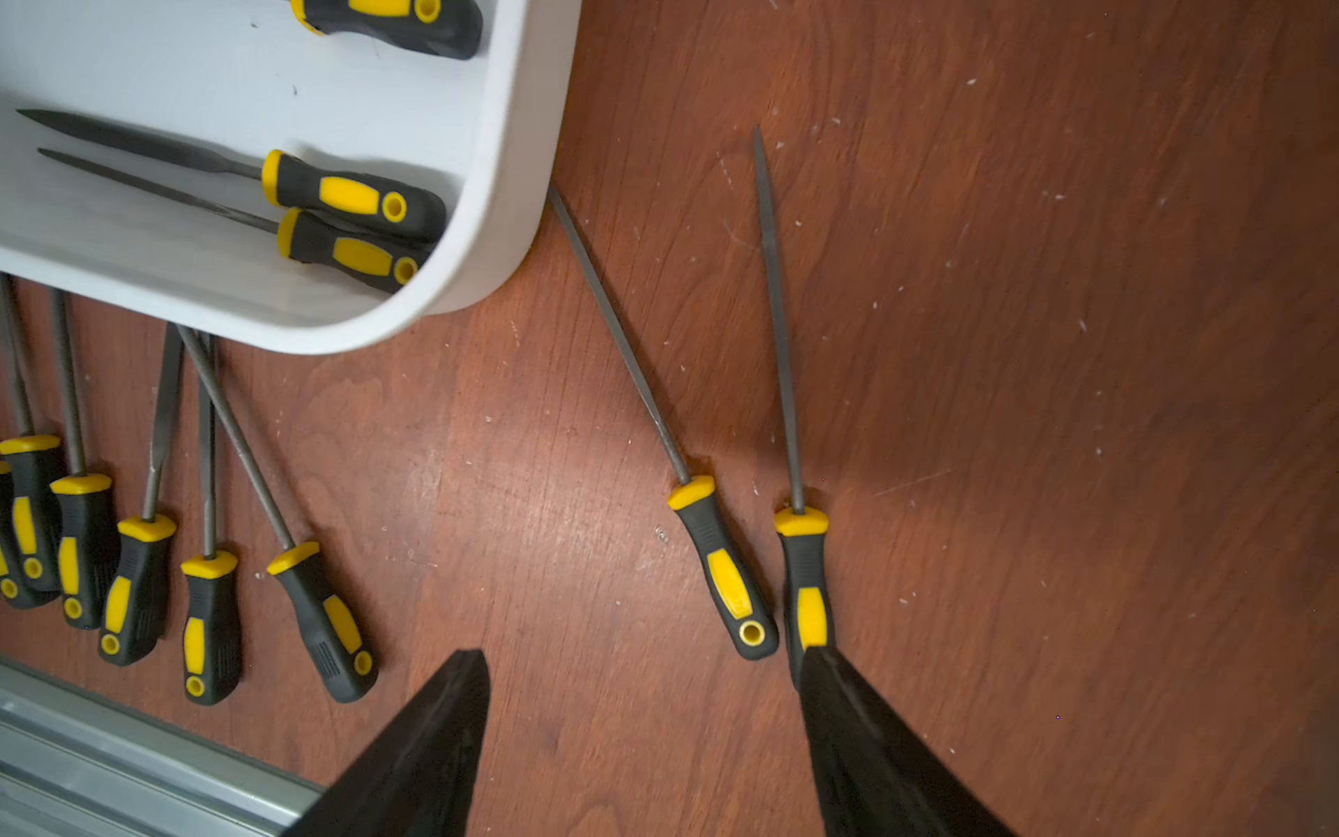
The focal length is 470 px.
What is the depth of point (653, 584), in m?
0.176
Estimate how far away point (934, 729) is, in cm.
17.2
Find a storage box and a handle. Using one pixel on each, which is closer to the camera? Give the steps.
Storage box: pixel (211, 71), depth ~ 15.9 cm
Handle: pixel (137, 597), depth ~ 19.2 cm
Comparison: 15.9 < 19.2
Closer: storage box
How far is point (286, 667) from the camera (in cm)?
20.3
